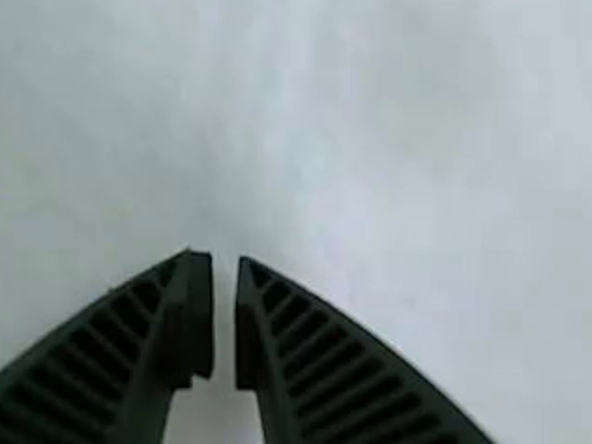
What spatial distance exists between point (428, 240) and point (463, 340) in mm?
16

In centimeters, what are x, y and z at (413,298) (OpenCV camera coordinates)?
(1.9, 1.2, 13.7)

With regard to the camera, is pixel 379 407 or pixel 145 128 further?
pixel 145 128

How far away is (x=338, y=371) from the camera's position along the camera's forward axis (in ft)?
0.345

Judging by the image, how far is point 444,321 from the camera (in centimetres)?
13.7

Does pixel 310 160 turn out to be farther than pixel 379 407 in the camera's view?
Yes

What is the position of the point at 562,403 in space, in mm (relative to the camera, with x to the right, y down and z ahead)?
(41, 28, 135)

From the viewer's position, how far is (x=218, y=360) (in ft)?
0.469

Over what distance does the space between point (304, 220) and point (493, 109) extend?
0.035 metres

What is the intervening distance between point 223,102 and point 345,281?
3.6 centimetres

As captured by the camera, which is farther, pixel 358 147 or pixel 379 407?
pixel 358 147

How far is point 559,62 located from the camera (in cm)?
13.0

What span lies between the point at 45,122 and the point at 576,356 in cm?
9.5

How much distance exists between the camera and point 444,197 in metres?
0.135

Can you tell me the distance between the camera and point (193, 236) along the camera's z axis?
143 millimetres

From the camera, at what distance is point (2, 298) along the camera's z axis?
0.150 meters

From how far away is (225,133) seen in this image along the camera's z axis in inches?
5.52

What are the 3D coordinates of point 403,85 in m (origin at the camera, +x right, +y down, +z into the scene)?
(0.017, -0.022, 0.134)

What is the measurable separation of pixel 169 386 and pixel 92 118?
0.050m

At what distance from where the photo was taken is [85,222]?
5.74 inches
